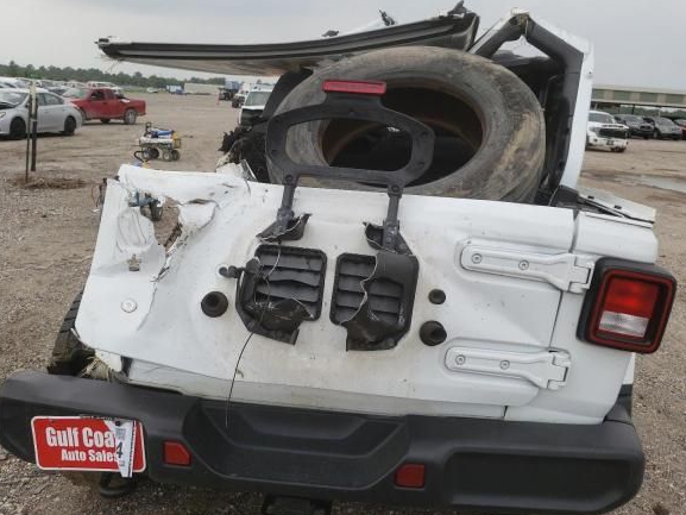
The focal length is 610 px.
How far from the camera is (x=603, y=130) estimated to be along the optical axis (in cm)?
2471

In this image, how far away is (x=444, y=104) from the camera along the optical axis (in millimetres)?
2914

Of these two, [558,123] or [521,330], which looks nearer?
[521,330]

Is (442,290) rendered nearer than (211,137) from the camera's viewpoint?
Yes

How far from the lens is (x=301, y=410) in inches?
76.4

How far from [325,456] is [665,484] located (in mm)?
1934

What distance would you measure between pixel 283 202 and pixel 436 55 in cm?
107

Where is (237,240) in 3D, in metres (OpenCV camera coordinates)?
(-0.32, -0.05, 1.85)

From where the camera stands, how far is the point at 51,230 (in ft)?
22.8

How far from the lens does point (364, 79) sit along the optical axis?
2470 millimetres

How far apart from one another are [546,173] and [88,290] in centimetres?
202

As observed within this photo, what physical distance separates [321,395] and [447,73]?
4.50 ft

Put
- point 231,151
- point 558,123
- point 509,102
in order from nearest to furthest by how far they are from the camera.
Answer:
point 509,102, point 558,123, point 231,151

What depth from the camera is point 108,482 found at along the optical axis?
2409mm

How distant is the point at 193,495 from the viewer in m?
2.56

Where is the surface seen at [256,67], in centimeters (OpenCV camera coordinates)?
(-46, -100, 321)

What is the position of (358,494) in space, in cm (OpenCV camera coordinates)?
(5, 70, 180)

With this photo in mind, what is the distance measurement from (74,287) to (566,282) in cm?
431

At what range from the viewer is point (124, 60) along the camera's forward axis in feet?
9.54

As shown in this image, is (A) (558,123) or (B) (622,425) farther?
(A) (558,123)

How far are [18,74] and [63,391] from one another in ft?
258

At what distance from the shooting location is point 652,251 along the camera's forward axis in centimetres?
176

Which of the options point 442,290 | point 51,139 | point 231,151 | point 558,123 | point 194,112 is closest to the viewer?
point 442,290
